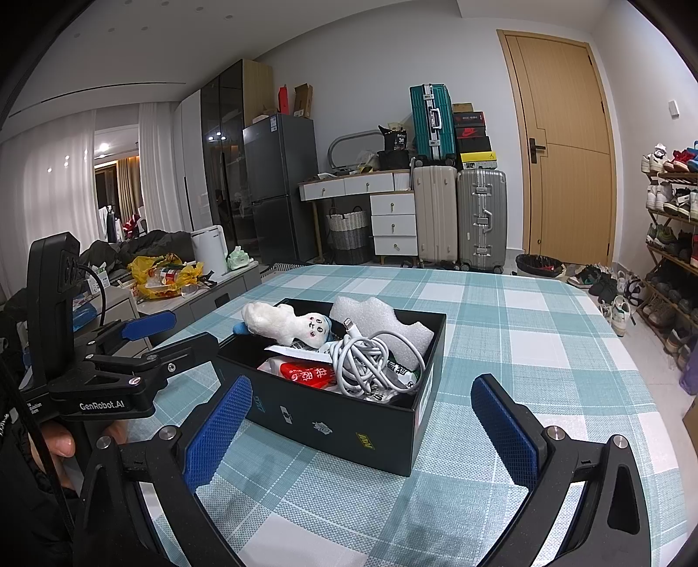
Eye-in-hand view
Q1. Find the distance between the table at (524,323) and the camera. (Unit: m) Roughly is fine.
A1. It's 0.3 meters away.

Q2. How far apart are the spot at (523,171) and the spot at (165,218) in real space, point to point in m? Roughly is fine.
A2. Estimated: 4.1 meters.

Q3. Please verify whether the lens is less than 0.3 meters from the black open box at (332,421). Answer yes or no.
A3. yes

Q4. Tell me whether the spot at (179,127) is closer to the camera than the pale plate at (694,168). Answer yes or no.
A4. I don't see the pale plate anywhere in the frame.

